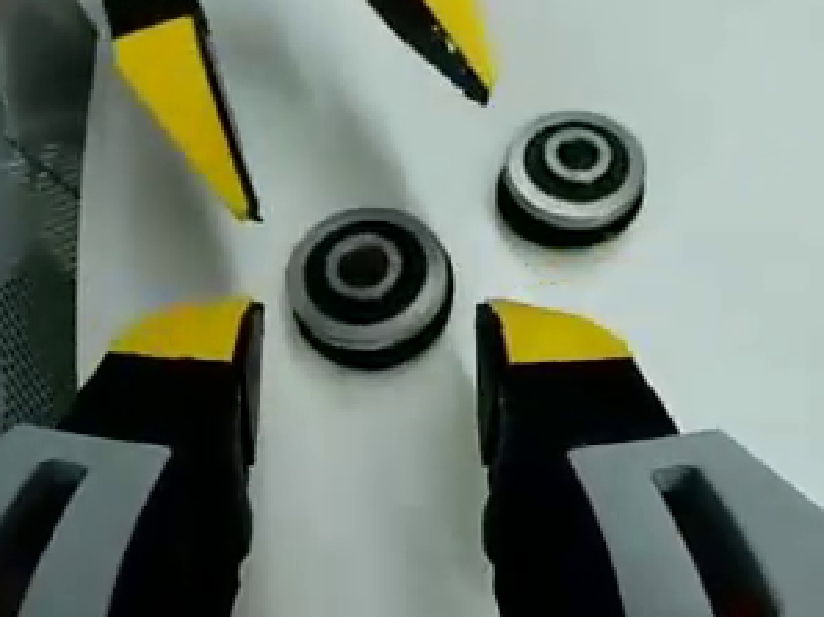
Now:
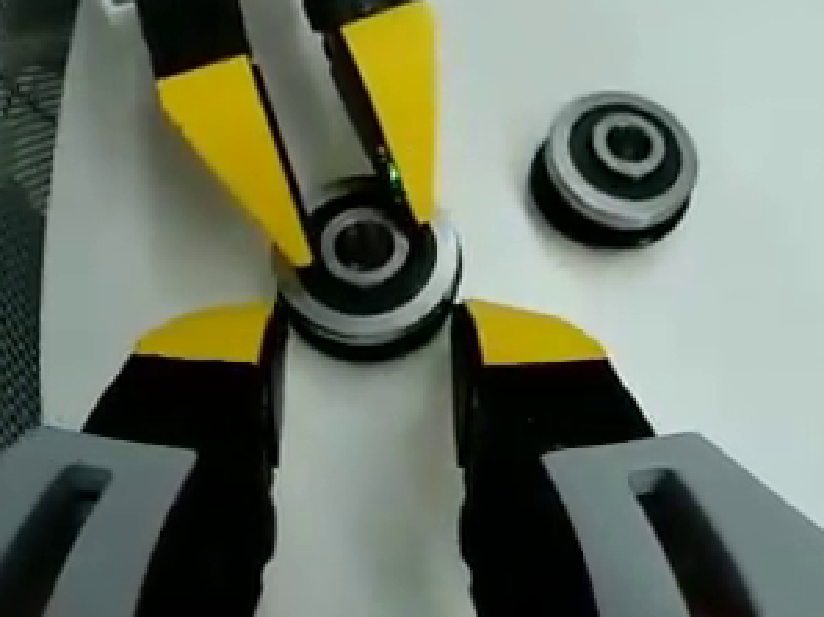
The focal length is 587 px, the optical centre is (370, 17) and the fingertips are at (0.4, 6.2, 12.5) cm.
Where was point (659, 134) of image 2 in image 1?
[607, 143]
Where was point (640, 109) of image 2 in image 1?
[588, 123]
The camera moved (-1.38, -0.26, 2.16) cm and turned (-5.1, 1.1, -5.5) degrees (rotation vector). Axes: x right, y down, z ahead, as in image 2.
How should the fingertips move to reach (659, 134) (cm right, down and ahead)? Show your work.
Match in image 1: (607, 143)
Lens distortion: too large to triangulate
Estimated depth ≈ 13.9 cm
Right of the camera ≈ 7.6 cm
Down from the camera ≈ 3.1 cm
From the fingertips = (right, down, depth) − fingertips = (7.6, 3.1, 13.9) − (0.4, 6.2, 12.5) = (7.2, -3.1, 1.4) cm
If I closed now, would that point be between the fingertips? no
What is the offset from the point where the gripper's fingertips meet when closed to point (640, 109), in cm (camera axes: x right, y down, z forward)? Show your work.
Match in image 1: (588, 123)
Lens distortion: too large to triangulate
Estimated depth ≈ 14.6 cm
Right of the camera ≈ 7.3 cm
Down from the camera ≈ 2.5 cm
From the fingertips = (right, down, depth) − fingertips = (7.3, 2.5, 14.6) − (0.4, 6.2, 12.5) = (6.9, -3.7, 2.1) cm
If I closed now, would that point be between the fingertips? no
